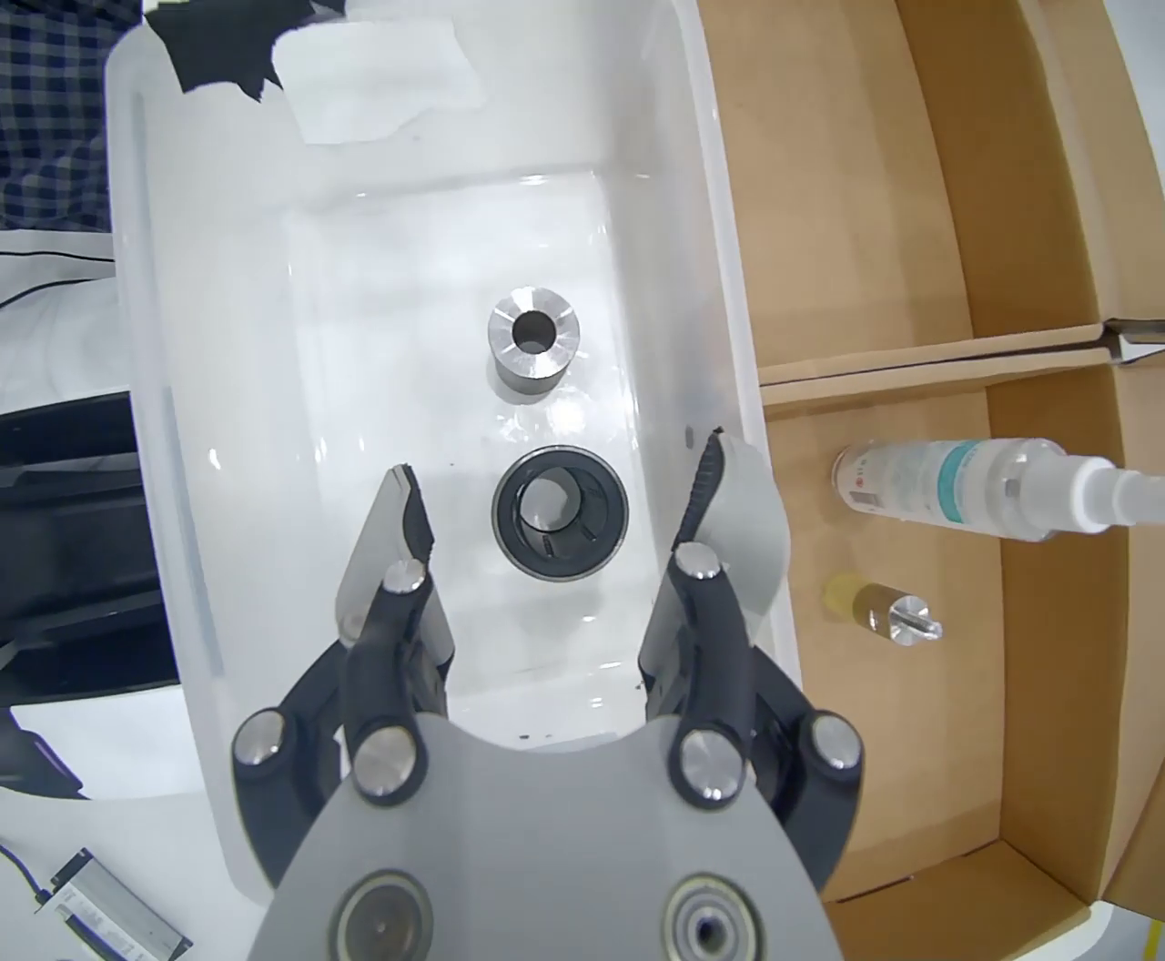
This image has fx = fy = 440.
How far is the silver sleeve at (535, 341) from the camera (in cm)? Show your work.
True size ≈ 3.8 cm
Endpoints: (488, 318), (571, 360)
Size in the image = sqrt((571 - 488)^2 + (360 - 318)^2) = 93 px
Depth = focal length * true size / size in the image = 440 * 3.8 / 93 = 18.0 cm
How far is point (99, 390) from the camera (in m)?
0.41
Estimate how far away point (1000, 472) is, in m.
0.15
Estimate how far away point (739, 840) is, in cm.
5.0
